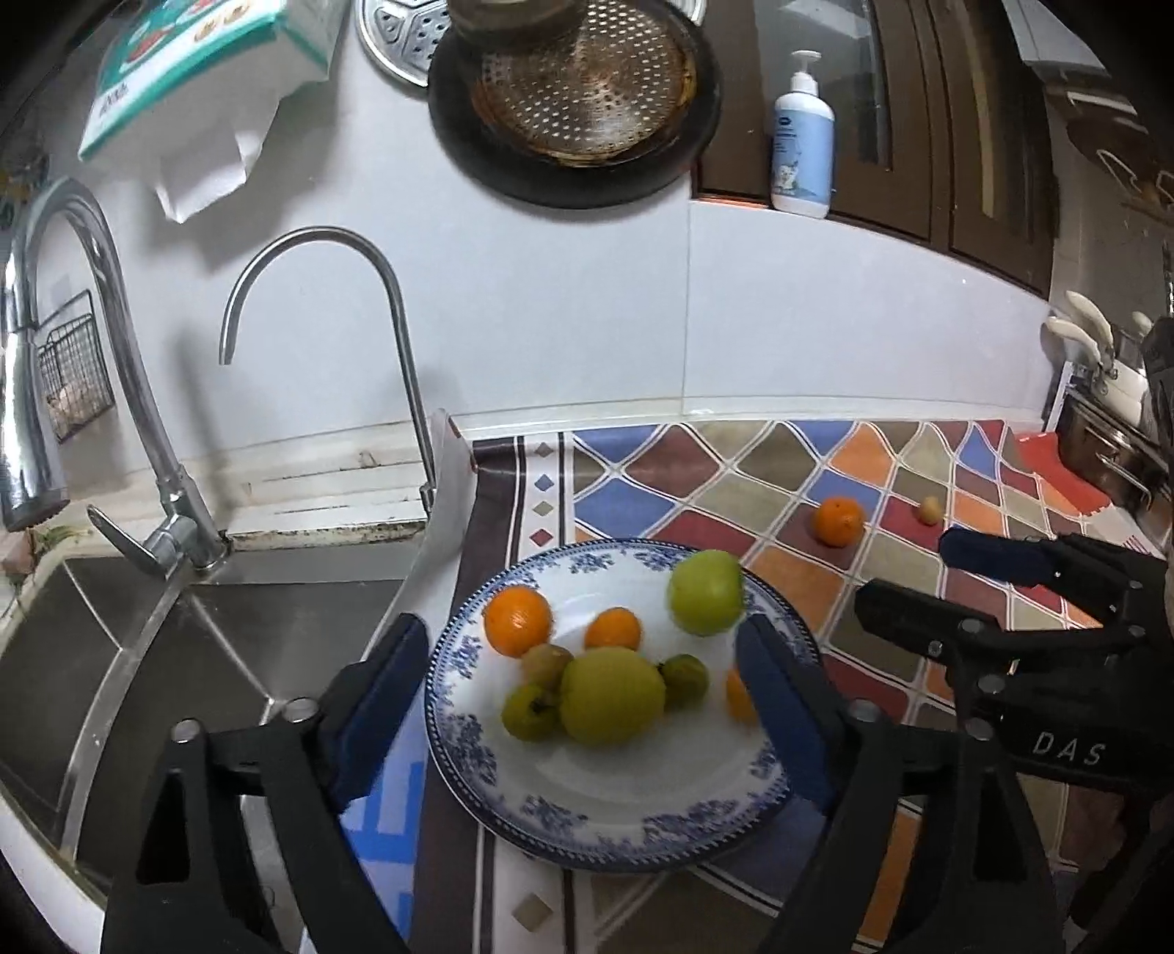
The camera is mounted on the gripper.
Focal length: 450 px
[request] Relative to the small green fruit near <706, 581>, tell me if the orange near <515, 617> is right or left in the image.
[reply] Left
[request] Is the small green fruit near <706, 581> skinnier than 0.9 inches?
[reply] No
